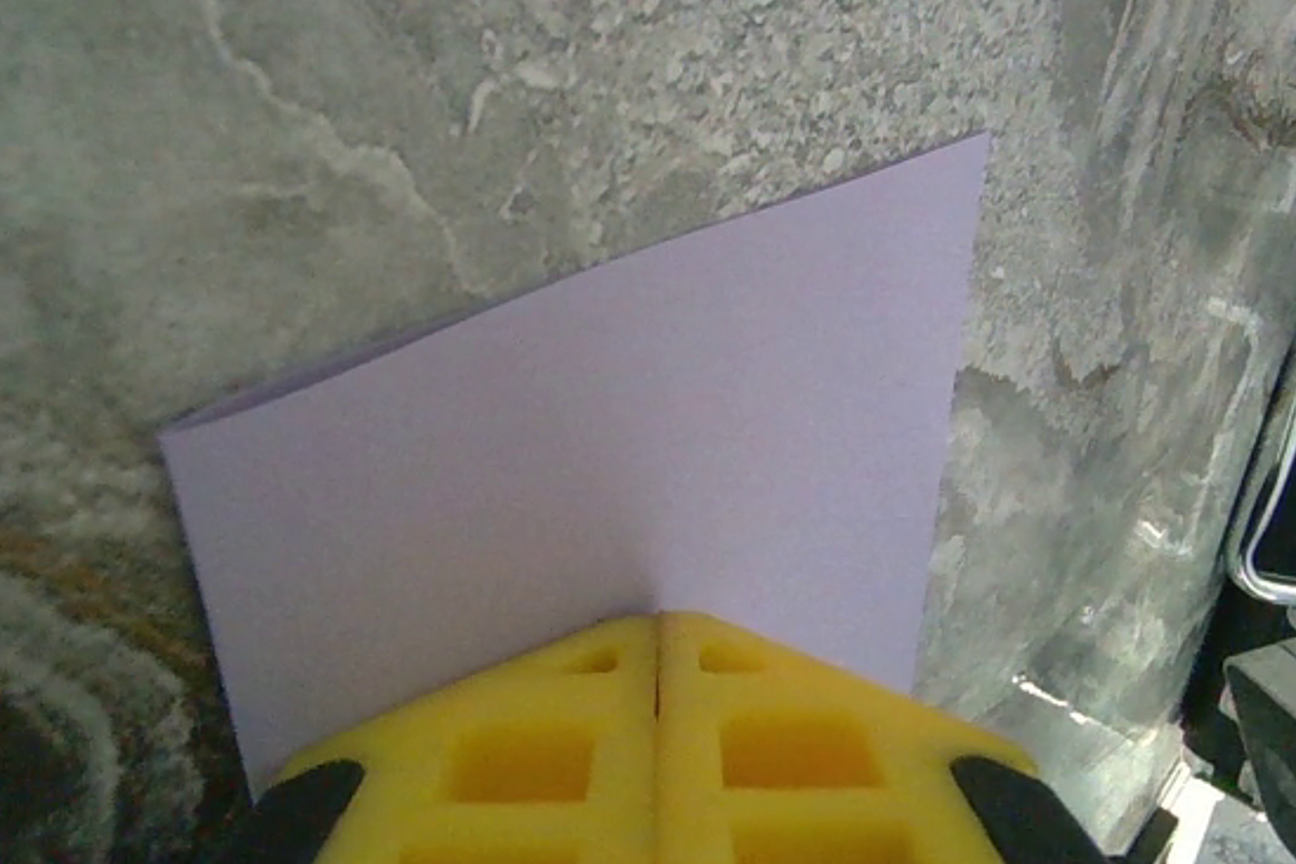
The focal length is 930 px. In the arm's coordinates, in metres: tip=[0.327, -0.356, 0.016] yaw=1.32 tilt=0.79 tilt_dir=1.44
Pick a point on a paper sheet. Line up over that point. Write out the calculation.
Paper sheet: pixel (603, 437)
Where the gripper would land: (641, 660)
Error right in the picture ≈ -0.005 m
Error up in the picture ≈ 0.029 m
Picture right, in the arm's axes = (cos(yaw), sin(yaw)) = (cos(1.32), sin(1.32)) = (0.248, 0.969)
Picture up, in the arm's axes = (-sin(yaw), cos(yaw)) = (-0.969, 0.248)
Move = error right × picture right + error up × picture up = -0.005 × (0.248, 0.969) + 0.029 × (-0.969, 0.248) = (-0.029, 0.002) m
Goal = tip + move = (0.327, -0.356) + (-0.029, 0.002) = (0.298, -0.354) m
Distance to move = √((-0.029)² + 0.002²) = 0.029 m
Lined up already (within 0.02 m)? 0.029 ≥ 0.02, so no
